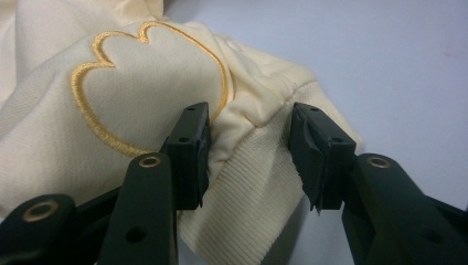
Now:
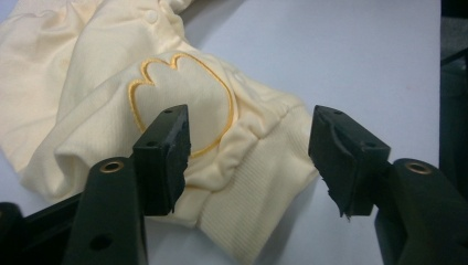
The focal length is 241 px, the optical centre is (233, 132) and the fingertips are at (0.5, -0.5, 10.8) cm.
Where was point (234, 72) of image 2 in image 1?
[226, 38]
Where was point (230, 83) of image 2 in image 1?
[222, 53]
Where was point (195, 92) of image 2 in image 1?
[177, 70]
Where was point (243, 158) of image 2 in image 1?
[235, 150]
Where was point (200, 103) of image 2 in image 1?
[184, 84]
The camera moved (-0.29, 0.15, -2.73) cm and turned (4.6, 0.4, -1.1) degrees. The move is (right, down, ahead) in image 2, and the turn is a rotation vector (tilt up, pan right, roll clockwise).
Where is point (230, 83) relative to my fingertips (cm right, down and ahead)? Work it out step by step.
In image 1: (222, 53)
Lens distortion: small
Without the rotation = (222, 53) rotated by (-4.6, -0.4, 1.1) degrees = (222, 74)
Shift in y = 74 - 83 = -9 px, too small to triangulate
Depth by eye ~ 13.3 cm
Right of the camera = (x - centre x) * depth / focal length = (230 - 233) * 13.3 / 241 = -0.2 cm
Down from the camera = (y - centre y) * depth / focal length = (83 - 132) * 13.3 / 241 = -2.7 cm
From the fingertips = (right, down, depth) - fingertips = (-0.2, -2.7, 13.3) - (0.5, -0.5, 10.8) = (-0.7, -2.2, 2.5) cm
Between the fingers? no
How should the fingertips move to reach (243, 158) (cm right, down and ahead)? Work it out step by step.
In image 1: (235, 150)
Lens distortion: small
Without the rotation = (235, 150) rotated by (-4.6, -0.4, 1.1) degrees = (233, 170)
Shift in y = 170 - 158 = 12 px
Pixels from centre = 170 - 132 = 38 px
Depth = (focal length * move down - pixels from centre * move ahead) / shift = (241 * 0.15 - 38 * (-2.73)) / 12 = (36.15 - (-103.74)) / 12 = 139.89 / 12 = 11.7 cm
Right of the camera = (x - centre x) * depth / focal length = (243 - 233) * 11.7 / 241 = 0.5 cm
Down from the camera = (y - centre y) * depth / focal length = (158 - 132) * 11.7 / 241 = 1.3 cm
From the fingertips = (right, down, depth) - fingertips = (0.5, 1.3, 11.7) - (0.5, -0.5, 10.8) = (0.0, 1.8, 0.9) cm
Between the fingers? no
